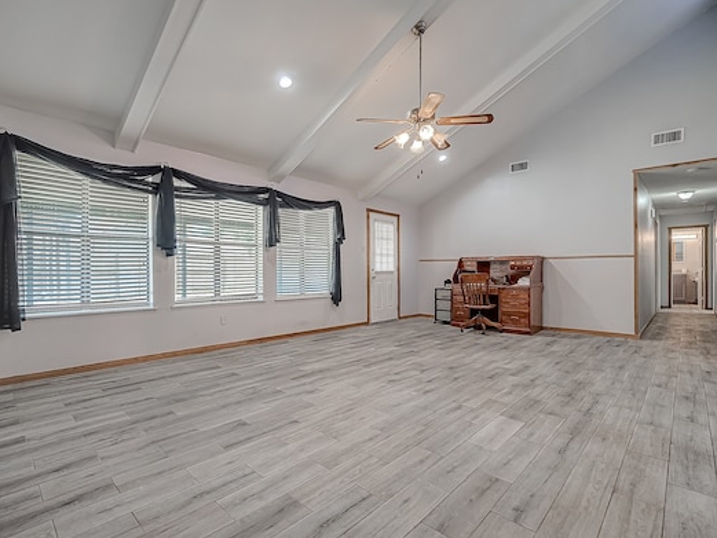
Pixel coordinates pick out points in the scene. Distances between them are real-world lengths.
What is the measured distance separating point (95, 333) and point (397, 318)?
5.28 meters

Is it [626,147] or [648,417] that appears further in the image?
[626,147]

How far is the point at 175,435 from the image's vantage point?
2420 mm

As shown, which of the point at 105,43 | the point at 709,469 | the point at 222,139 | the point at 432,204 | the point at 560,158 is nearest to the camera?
the point at 709,469

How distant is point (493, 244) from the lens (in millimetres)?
6906

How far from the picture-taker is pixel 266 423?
257 cm

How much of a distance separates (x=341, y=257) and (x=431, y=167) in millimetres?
2413

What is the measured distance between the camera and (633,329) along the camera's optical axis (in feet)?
17.6

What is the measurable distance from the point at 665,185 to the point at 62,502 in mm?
8773

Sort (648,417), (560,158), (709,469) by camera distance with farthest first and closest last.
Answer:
(560,158) > (648,417) > (709,469)

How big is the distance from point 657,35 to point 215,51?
19.5ft

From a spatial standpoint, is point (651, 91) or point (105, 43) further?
point (651, 91)

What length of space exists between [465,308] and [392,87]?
4.05 meters

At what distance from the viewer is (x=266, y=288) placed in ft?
18.2

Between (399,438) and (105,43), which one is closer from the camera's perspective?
(399,438)

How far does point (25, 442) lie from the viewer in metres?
2.39

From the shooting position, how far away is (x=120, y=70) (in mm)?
3502

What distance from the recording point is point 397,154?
616 centimetres

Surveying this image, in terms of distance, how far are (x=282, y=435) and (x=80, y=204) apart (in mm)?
3482

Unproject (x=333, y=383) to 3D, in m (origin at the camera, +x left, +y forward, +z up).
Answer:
(0.23, 3.42, -1.08)

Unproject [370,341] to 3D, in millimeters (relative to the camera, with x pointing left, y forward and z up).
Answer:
(-198, 5389, -1091)

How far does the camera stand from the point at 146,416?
9.01 ft

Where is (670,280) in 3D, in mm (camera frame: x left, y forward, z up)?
(-8957, 9963, -312)
